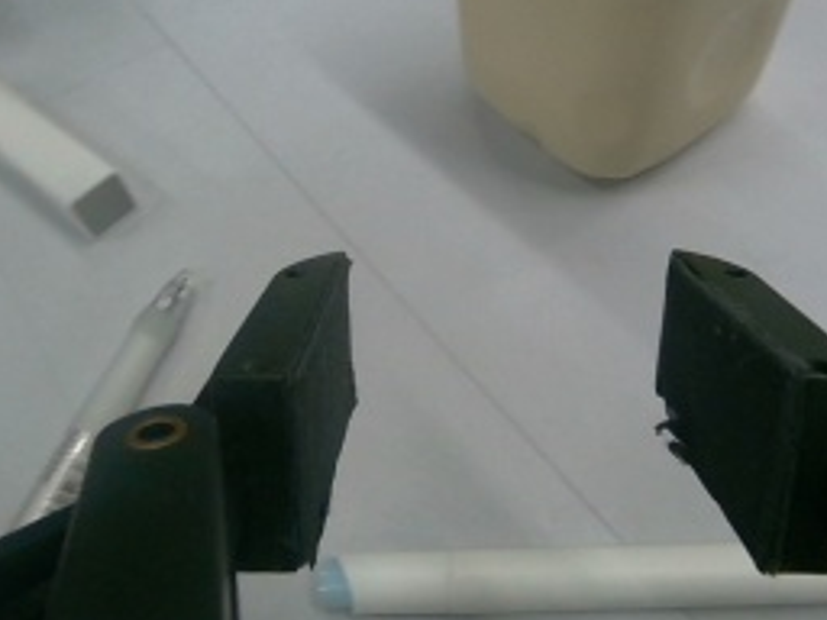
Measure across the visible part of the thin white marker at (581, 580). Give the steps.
True size ≈ 1.2 cm
Opposite edges: (580, 550), (582, 608)
Size in pixels = √((582 - 580)² + (608 - 550)²) = 58 px
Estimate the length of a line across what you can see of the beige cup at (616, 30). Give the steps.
True size ≈ 9.3 cm
Opposite edges: (463, 30), (776, 30)
Size in pixels = 776 - 463 = 313 px
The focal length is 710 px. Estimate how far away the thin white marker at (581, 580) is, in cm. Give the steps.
Depth = focal length × true size / size in pixels = 710 × 1.2 / 58 = 14.7 cm
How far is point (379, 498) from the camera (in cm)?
17.3
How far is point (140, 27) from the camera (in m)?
0.293
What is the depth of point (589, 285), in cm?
20.5
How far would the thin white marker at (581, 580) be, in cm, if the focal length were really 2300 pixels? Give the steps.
Depth = focal length × true size / size in pixels = 2300 × 1.2 / 58 = 47.6 cm
